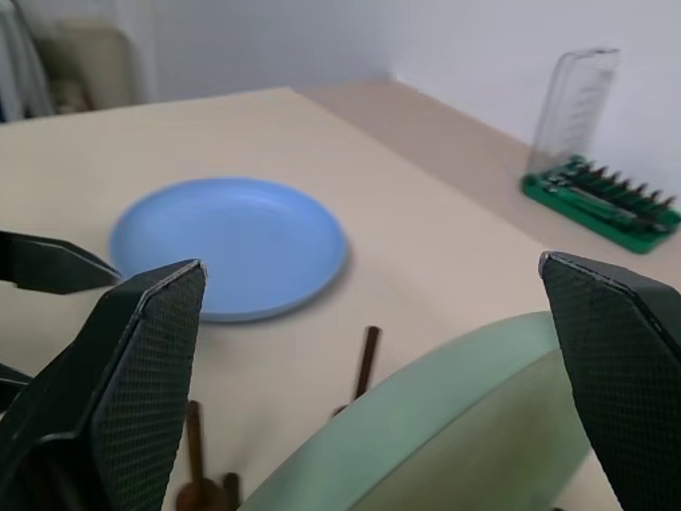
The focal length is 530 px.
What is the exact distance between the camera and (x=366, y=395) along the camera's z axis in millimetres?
100

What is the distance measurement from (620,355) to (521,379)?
1.11 inches

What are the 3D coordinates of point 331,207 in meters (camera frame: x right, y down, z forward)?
(-0.009, -0.049, 0.531)

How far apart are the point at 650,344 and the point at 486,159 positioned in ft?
2.097

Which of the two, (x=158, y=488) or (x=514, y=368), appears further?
(x=514, y=368)

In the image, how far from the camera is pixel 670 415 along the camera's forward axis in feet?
0.220

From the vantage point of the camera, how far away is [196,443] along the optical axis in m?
0.272

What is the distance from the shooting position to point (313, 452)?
0.093 metres

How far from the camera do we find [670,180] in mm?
603

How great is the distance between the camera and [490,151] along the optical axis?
69.9cm

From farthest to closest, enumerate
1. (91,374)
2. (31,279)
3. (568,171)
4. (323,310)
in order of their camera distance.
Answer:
(568,171)
(323,310)
(31,279)
(91,374)

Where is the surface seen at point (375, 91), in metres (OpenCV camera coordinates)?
(0.057, -0.262, 0.836)

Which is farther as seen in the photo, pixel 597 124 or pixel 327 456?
pixel 597 124

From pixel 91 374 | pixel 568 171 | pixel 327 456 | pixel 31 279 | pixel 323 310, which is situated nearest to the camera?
pixel 91 374

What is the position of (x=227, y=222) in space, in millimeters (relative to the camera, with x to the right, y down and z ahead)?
(-101, -30, 473)

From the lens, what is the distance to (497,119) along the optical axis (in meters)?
0.755

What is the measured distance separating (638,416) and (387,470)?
37 mm

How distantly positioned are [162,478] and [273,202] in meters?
0.437

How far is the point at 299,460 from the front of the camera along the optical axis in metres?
0.094

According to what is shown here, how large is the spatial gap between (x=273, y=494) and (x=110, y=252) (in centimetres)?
35.2

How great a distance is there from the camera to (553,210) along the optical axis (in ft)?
1.929

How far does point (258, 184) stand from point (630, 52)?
0.445 metres
